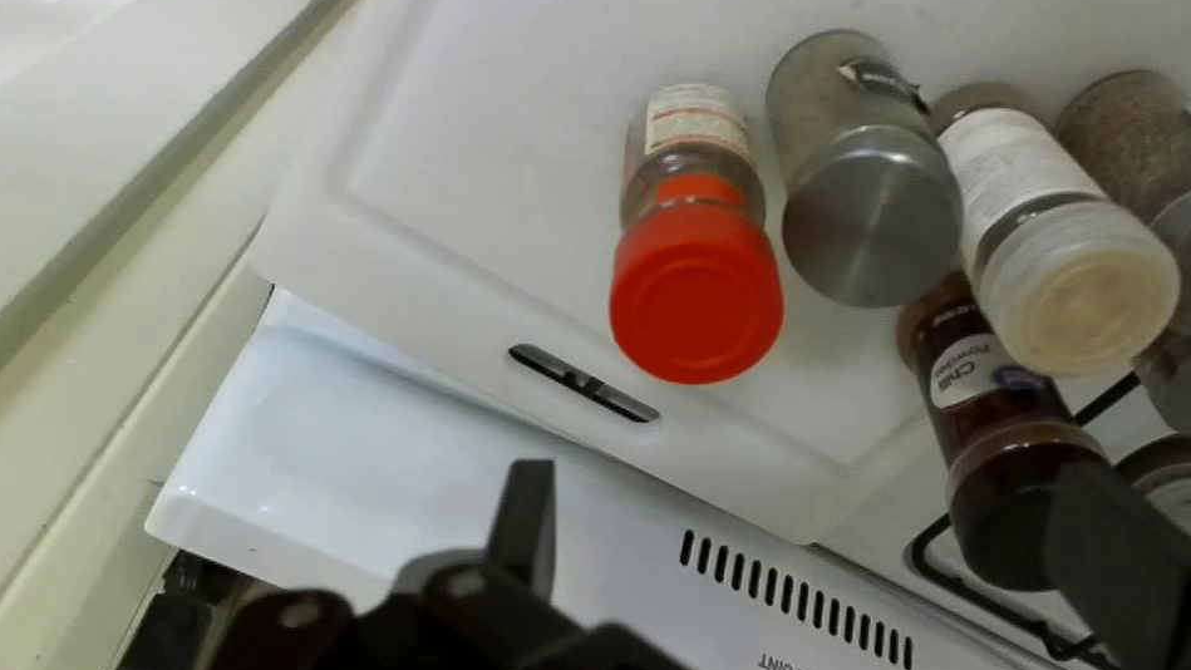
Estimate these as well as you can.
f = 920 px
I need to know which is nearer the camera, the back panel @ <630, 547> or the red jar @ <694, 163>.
the red jar
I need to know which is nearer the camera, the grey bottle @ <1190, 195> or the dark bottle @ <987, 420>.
the grey bottle
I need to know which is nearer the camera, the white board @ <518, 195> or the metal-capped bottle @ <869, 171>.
the metal-capped bottle
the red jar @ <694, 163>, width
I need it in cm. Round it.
4 centimeters
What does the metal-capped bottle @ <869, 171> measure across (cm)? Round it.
4 centimeters
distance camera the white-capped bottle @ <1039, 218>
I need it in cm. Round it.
24 centimeters
